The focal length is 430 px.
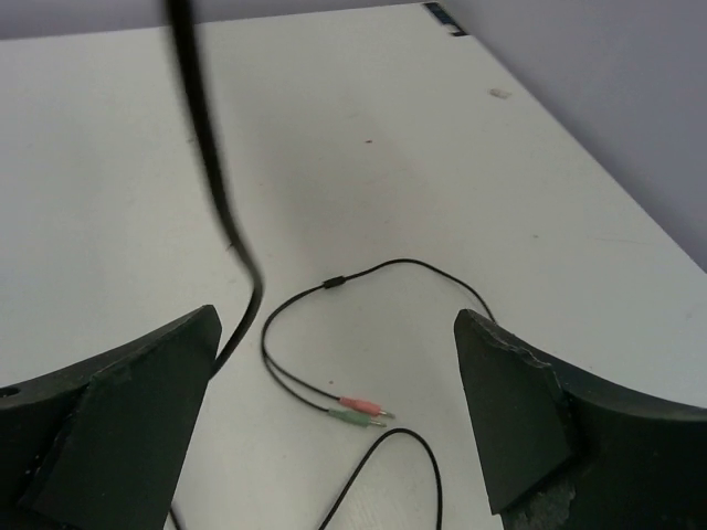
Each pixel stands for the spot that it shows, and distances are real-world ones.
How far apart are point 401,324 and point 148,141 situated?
35.3 centimetres

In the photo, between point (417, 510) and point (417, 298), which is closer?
point (417, 510)

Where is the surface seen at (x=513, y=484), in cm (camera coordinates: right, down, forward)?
(3.7, 5.0, 10.0)

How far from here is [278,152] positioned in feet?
1.66

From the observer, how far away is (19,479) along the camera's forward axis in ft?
0.20

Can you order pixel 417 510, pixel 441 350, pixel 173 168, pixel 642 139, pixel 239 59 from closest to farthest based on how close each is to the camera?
pixel 417 510, pixel 441 350, pixel 173 168, pixel 642 139, pixel 239 59

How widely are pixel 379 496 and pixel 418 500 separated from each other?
29mm

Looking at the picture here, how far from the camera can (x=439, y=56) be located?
66.9 cm

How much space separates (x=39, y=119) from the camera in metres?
0.49

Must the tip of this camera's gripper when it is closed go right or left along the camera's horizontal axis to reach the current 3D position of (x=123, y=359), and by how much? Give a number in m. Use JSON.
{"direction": "left", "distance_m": 0.044}

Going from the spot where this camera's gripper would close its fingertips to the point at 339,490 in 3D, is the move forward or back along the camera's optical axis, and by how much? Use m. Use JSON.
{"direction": "forward", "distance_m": 0.168}

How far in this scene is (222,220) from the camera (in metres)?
0.44

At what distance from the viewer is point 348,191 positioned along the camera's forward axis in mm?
484

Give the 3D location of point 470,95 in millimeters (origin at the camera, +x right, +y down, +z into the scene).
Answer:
(167, -254, 619)

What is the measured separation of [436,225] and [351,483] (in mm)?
273

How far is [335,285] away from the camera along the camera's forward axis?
410mm

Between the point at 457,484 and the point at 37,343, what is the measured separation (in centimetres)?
35.5

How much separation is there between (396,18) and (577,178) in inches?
16.27

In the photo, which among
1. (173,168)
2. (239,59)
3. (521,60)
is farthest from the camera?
(521,60)

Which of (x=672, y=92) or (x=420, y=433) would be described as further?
(x=672, y=92)

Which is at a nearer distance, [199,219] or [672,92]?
[199,219]

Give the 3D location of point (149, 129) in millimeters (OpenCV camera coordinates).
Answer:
(-239, -166, 502)

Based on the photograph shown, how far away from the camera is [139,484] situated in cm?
9.6

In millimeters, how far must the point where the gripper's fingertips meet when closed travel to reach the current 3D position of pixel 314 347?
235

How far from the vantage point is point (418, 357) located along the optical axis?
0.38 m

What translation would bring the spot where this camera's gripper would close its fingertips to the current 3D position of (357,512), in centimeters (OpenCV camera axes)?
(0.9, 15.8, 16.1)

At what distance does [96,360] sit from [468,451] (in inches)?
12.42
